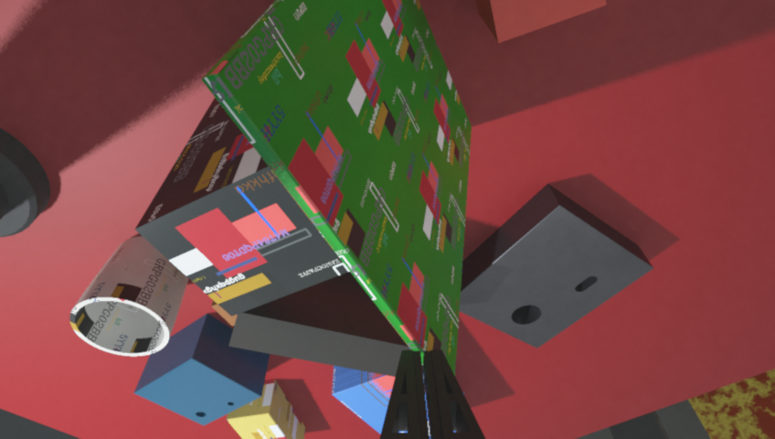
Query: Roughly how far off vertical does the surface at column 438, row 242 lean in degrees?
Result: 13 deg
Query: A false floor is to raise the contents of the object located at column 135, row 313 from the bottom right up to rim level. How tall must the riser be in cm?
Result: 6.0 centimetres
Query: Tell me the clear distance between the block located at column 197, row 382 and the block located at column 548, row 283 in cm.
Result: 18.5 centimetres
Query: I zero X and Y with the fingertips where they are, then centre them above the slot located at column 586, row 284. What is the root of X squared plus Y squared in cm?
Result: 20.2 centimetres
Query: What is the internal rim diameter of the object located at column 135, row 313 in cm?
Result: 5.7 centimetres
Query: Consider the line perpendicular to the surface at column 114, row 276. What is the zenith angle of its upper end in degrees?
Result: 87 deg
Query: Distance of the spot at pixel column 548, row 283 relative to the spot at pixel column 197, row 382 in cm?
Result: 30.4 centimetres
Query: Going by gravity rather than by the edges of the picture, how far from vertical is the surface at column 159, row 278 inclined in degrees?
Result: 3 deg
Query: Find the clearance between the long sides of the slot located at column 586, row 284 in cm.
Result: 1.0 centimetres
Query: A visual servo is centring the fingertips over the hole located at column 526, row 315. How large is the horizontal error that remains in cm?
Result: 20.2 centimetres
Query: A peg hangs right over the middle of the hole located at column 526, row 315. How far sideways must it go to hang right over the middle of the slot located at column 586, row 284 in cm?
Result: 5.4 centimetres
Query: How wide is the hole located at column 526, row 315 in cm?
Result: 2.5 centimetres
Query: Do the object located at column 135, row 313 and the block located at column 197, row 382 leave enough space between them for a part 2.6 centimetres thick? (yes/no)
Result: yes
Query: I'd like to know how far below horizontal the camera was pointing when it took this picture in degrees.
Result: 51 deg
